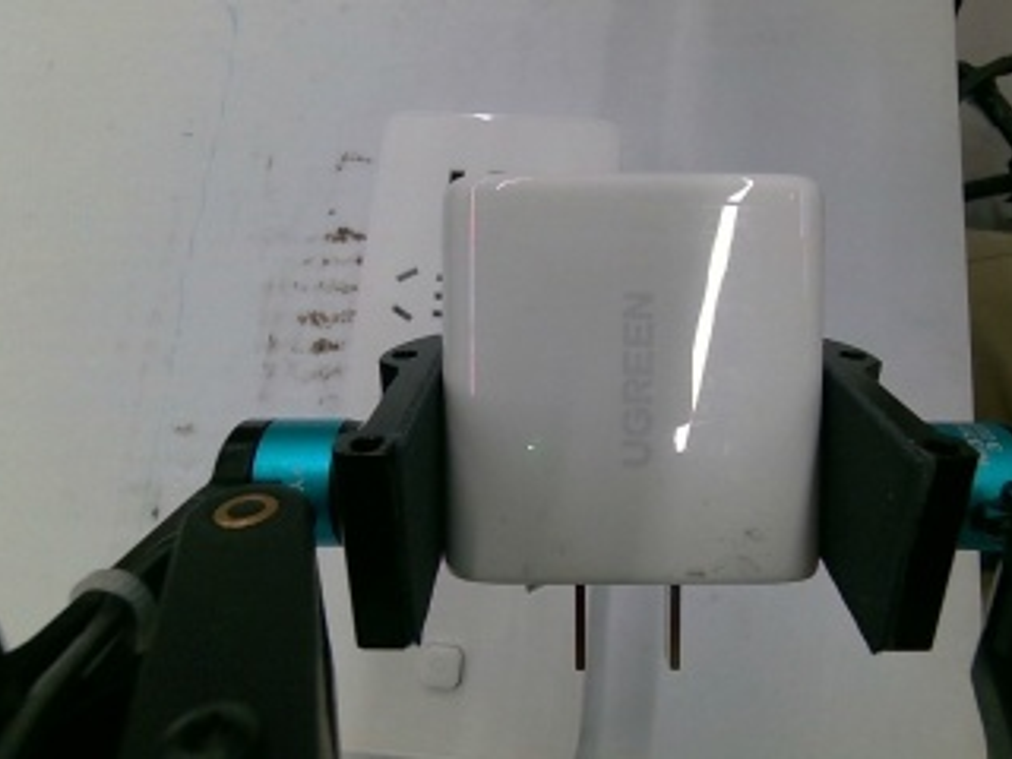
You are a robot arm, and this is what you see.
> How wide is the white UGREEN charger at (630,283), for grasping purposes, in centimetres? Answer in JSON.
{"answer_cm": 5.0}
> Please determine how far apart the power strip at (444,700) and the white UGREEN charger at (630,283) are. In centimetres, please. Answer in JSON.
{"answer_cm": 16.5}
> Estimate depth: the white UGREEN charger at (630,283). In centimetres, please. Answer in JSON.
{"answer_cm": 8.8}
